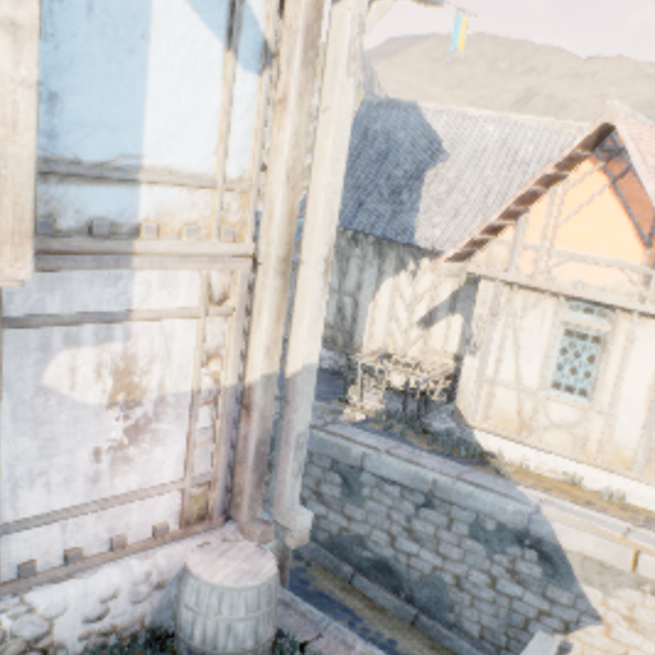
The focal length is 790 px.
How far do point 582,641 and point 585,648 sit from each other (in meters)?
0.13

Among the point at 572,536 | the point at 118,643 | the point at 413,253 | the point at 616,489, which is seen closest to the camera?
the point at 118,643

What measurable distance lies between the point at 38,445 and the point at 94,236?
1826 mm

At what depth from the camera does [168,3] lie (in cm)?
671

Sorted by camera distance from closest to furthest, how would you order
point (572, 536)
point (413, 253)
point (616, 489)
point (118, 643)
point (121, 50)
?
point (121, 50) → point (118, 643) → point (572, 536) → point (616, 489) → point (413, 253)

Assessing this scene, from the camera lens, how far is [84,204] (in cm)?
658

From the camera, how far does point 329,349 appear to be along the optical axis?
63.9 feet

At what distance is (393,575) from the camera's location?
46.1 ft

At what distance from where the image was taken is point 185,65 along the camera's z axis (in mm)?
6951

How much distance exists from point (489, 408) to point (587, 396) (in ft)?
6.20

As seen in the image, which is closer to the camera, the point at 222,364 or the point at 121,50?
the point at 121,50

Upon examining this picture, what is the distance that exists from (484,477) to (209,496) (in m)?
6.64

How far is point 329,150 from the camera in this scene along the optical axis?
26.8 feet

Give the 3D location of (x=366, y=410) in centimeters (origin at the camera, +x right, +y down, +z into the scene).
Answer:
(86, 182, 1641)

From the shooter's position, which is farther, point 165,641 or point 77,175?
point 165,641

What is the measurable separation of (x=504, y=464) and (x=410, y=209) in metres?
6.58

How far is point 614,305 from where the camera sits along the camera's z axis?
43.0 feet

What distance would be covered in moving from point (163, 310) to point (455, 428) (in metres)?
8.98

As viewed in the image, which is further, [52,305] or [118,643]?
[118,643]

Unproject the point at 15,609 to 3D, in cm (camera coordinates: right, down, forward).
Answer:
(-269, 247, 675)

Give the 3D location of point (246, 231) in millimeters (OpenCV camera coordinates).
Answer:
(-765, -889, 7851)

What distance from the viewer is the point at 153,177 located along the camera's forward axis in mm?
6934

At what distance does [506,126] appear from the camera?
60.5ft
